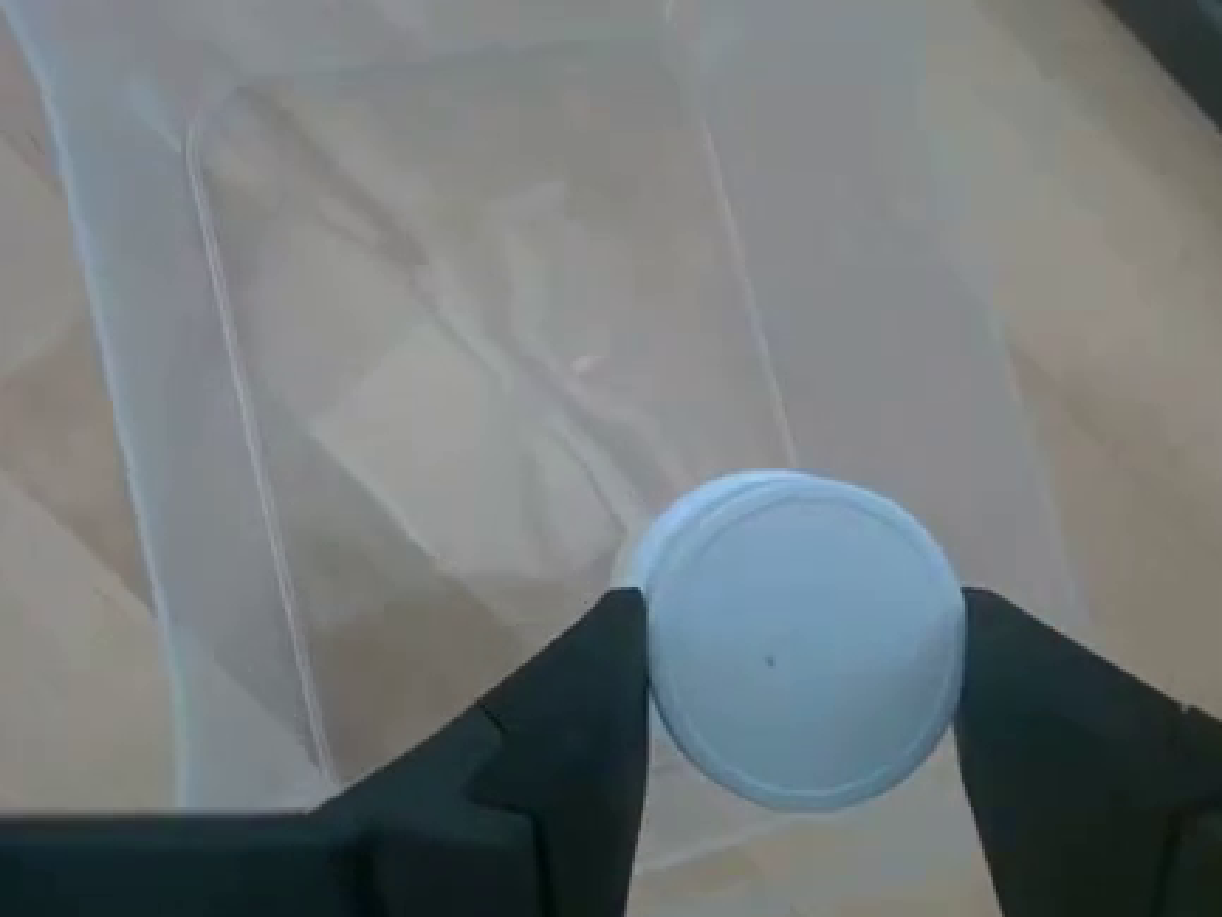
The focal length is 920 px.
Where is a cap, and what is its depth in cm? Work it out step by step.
Pixel: (802, 641)
Endpoints: (761, 472), (849, 805)
Apparent span = sqrt((849 - 761)^2 + (805 - 472)^2) = 344 px
Physical span: about 3.6 cm
Depth = focal length * physical span / apparent span = 920 * 3.6 / 344 = 9.6 cm
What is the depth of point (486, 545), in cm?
20.3
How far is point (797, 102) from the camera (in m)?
0.233
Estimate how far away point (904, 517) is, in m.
0.098
